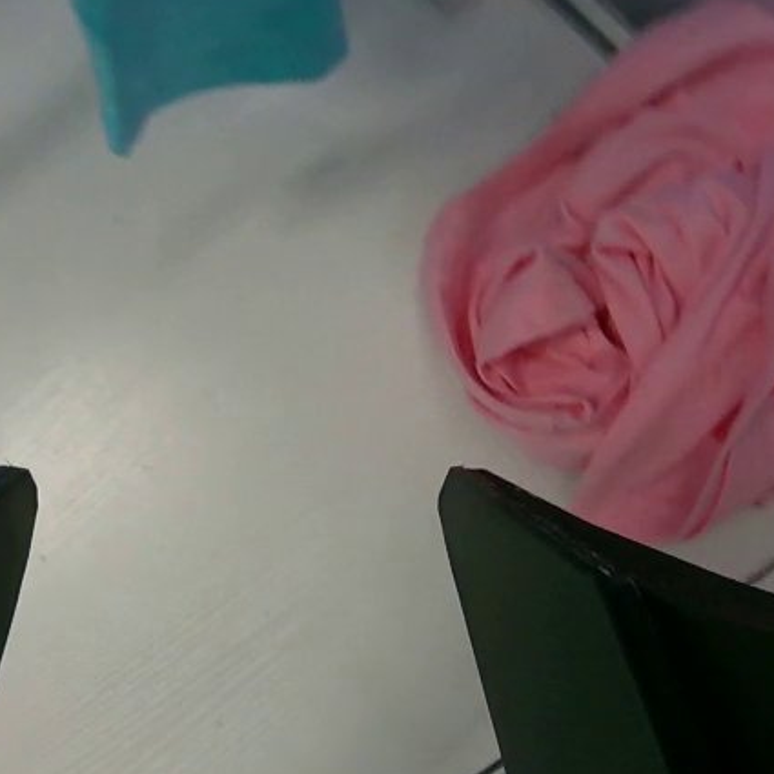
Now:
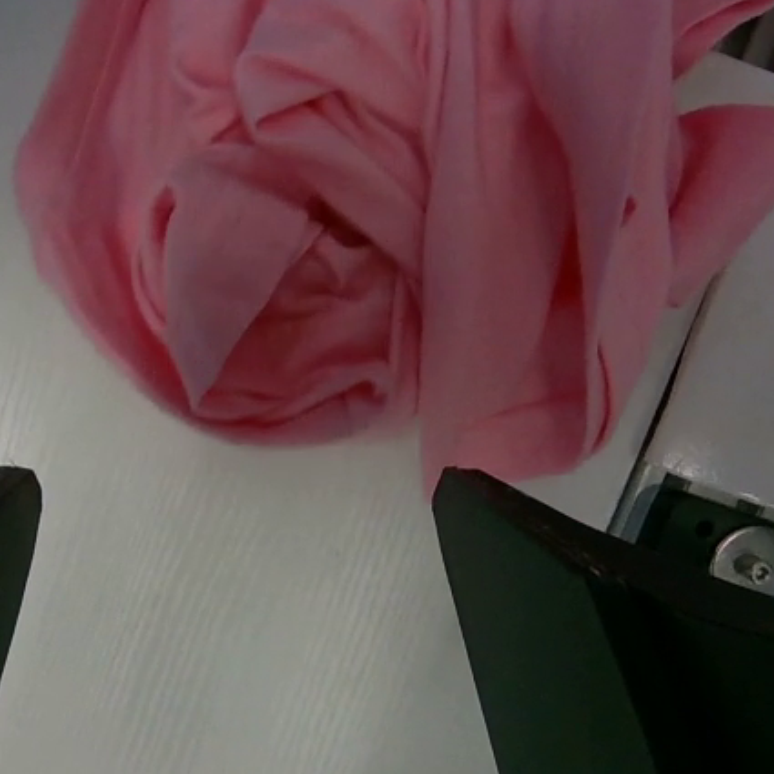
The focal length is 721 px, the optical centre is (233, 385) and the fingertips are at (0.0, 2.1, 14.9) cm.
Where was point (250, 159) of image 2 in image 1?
[578, 266]
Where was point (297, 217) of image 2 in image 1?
[587, 307]
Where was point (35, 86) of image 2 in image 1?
[475, 174]
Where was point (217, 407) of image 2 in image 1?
[487, 377]
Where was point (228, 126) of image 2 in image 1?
[573, 245]
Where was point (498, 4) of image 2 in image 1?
[767, 255]
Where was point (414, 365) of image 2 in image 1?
[607, 422]
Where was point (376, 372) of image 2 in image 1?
[585, 404]
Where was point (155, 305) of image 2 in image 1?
[479, 310]
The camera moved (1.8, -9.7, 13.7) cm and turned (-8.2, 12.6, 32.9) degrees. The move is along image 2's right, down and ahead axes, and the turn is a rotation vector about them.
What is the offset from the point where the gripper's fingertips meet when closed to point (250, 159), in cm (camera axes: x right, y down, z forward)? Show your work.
Match in image 1: (578, 266)
Lens distortion: small
Corrected for the turn = (578, 266) rotated by (8.2, -12.6, -32.9) degrees = (275, 48)
Disparity in y = 48 - 159 = -111 px
Pixels from centre = 48 - 385 = -337 px
Depth = (focal length · move down - pixels from centre · move ahead) / disparity = (721 · (-9.7) - (-337) · 13.7) / (-111) = (-6993.7 - (-4616.9)) / (-111) = -2376.8 / (-111) = 21.4 cm
Right of the camera = (x - centre x) · depth / focal length = (250 - 233) · 21.4 / 721 = 0.5 cm
Down from the camera = (y - centre y) · depth / focal length = (159 - 385) · 21.4 / 721 = -6.7 cm
From the fingertips = (right, down, depth) - fingertips = (0.5, -6.7, 21.4) - (0.0, 2.1, 14.9) = (0.5, -8.8, 6.5) cm
If I closed now, would that point be between the fingertips? no
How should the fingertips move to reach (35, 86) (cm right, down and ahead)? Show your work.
Match in image 1: (475, 174)
Lens distortion: small
Corrected for the turn = (475, 174) rotated by (8.2, -12.6, -32.9) degrees = (141, 11)
Disparity in x = 141 - 35 = 106 px
Pixels from centre = 141 - 233 = -92 px
Depth = (focal length · move right - pixels from centre · move ahead) / disparity = (721 · 1.8 - (-92) · 13.7) / 106 = (1297.8 - (-1260.4)) / 106 = 2558.2 / 106 = 24.1 cm
Right of the camera = (x - centre x) · depth / focal length = (35 - 233) · 24.1 / 721 = -6.6 cm
Down from the camera = (y - centre y) · depth / focal length = (86 - 385) · 24.1 / 721 = -10.0 cm
From the fingertips = (right, down, depth) - fingertips = (-6.6, -10.0, 24.1) - (0.0, 2.1, 14.9) = (-6.6, -12.1, 9.2) cm
If I closed now, would that point be between the fingertips? no
